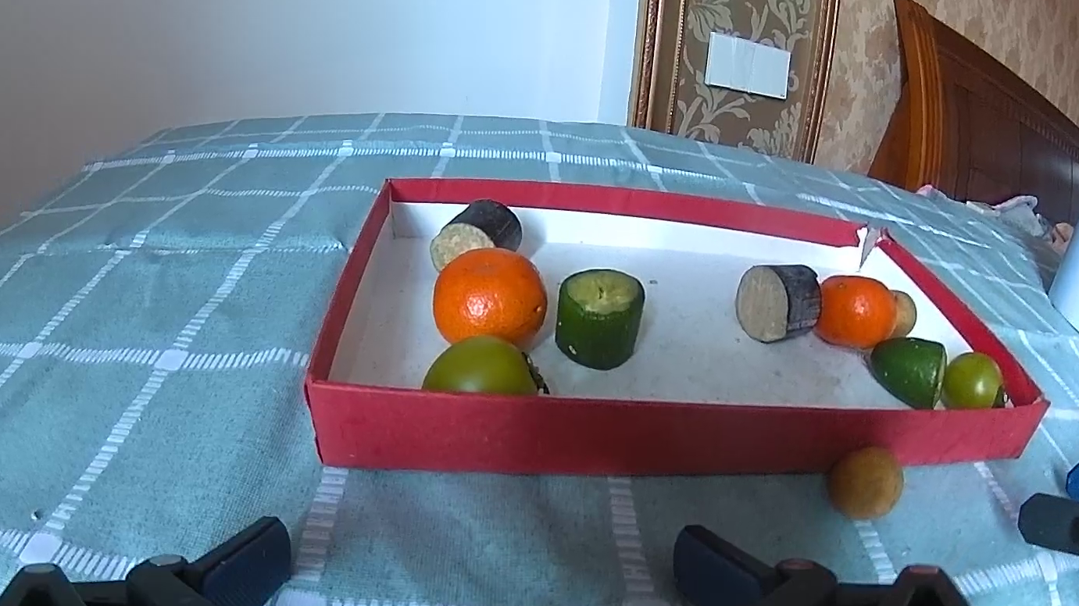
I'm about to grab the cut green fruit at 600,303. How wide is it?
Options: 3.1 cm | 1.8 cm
3.1 cm
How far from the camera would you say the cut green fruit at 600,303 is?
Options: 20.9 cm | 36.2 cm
20.9 cm
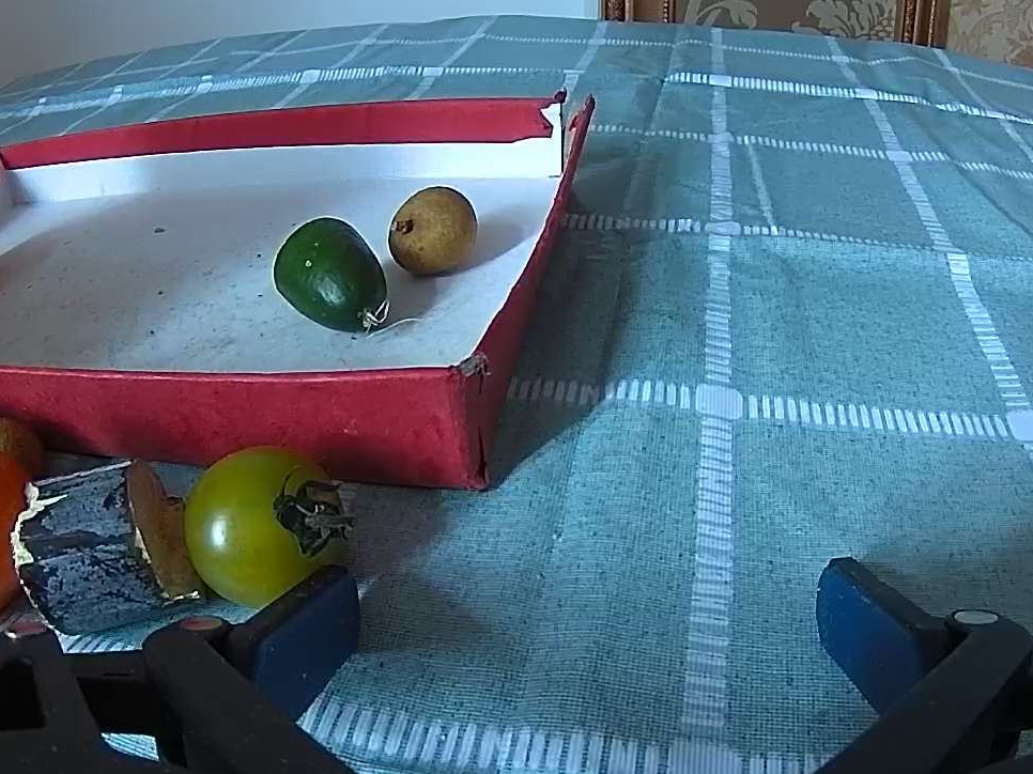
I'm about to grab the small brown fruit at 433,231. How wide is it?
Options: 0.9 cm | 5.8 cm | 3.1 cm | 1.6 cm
3.1 cm
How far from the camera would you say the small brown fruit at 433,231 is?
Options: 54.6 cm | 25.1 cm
25.1 cm
